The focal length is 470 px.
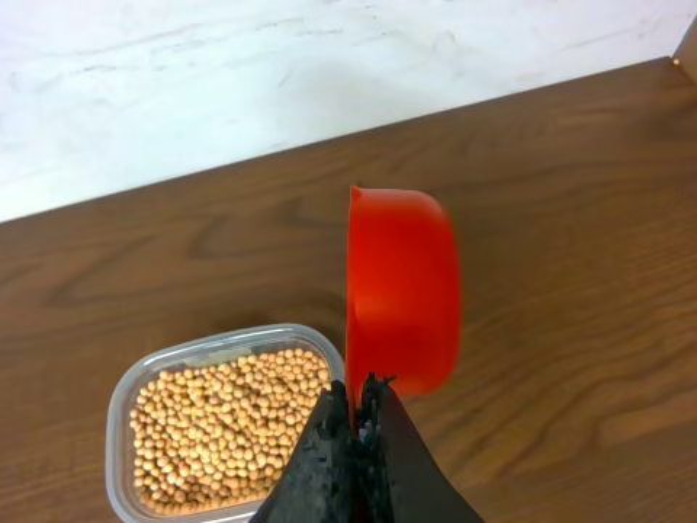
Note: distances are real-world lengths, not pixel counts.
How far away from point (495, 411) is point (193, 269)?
289mm

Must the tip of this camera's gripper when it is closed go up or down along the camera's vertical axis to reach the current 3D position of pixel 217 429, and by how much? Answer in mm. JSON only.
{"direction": "down", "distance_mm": 79}

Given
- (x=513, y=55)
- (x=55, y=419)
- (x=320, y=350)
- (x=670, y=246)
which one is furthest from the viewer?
(x=513, y=55)

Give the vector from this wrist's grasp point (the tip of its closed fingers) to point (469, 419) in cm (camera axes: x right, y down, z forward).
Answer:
(9.4, 8.6, 26.7)

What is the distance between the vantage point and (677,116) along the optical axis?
1.632 ft

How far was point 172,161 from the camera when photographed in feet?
1.55

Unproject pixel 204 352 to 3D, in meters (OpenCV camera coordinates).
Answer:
(-0.102, 0.064, 0.332)

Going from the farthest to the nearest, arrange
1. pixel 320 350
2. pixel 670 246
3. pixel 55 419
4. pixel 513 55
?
pixel 513 55
pixel 670 246
pixel 55 419
pixel 320 350

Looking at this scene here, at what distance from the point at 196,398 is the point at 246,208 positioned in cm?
20.4

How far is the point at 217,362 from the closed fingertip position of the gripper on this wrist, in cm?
26.5

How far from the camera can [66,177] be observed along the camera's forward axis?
0.45 meters

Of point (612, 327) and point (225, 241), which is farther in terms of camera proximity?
point (225, 241)

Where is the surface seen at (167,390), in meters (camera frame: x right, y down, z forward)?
(-0.127, 0.090, 0.330)

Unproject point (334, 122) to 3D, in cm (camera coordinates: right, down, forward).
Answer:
(-1.5, -14.5, 49.1)

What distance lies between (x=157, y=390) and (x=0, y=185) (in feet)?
0.89

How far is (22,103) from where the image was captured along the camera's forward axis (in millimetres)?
374

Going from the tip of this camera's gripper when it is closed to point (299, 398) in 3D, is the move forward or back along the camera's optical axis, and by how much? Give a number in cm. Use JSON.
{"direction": "forward", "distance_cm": 23.2}

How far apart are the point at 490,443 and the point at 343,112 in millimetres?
336

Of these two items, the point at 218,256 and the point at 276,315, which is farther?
the point at 218,256

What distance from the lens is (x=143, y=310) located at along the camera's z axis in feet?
1.38

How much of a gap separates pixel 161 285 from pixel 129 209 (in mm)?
99

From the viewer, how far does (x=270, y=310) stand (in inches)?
16.34

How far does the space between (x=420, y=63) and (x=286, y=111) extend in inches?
5.44

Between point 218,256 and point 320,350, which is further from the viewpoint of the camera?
point 218,256

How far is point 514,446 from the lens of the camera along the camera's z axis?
351 mm

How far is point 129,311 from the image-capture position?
1.383ft

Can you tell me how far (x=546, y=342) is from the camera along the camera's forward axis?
387 millimetres
